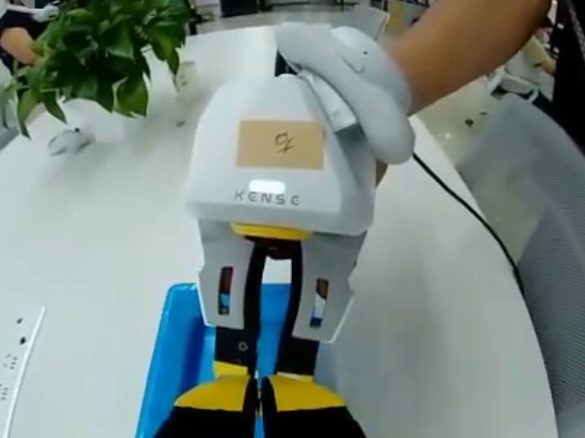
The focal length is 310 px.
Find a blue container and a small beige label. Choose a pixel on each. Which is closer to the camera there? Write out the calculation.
Blue container: at (185, 345), depth ≈ 26.0 cm
Small beige label: at (269, 142), depth ≈ 8.8 cm
Compare the depths: 8.8 < 26.0
Closer: small beige label
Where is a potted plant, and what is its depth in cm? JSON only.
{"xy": [95, 47], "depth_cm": 36.0}
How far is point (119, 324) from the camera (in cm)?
29.2
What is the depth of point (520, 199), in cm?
30.8
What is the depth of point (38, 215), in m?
0.44
